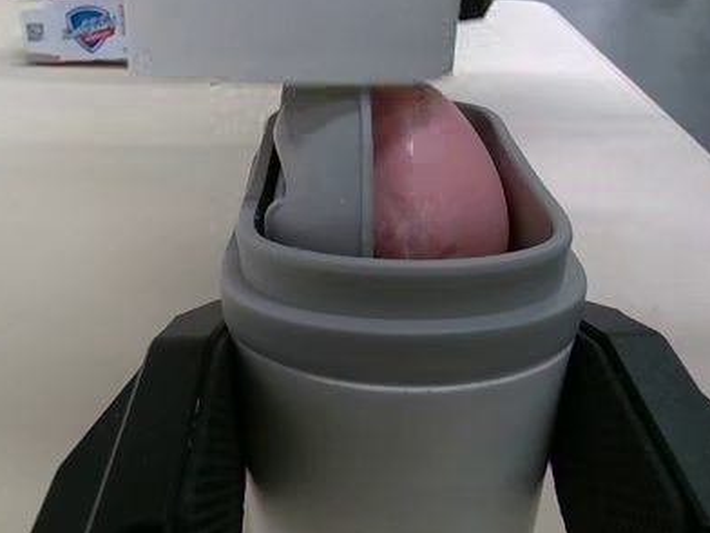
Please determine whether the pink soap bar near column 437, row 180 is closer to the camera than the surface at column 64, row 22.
Yes.
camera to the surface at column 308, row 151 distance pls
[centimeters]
7.5 centimeters.
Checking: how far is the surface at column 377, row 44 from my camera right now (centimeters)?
6.9 centimeters.
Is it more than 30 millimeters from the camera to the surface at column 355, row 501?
Yes.
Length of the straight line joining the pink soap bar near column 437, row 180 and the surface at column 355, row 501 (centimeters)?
3.6 centimeters.
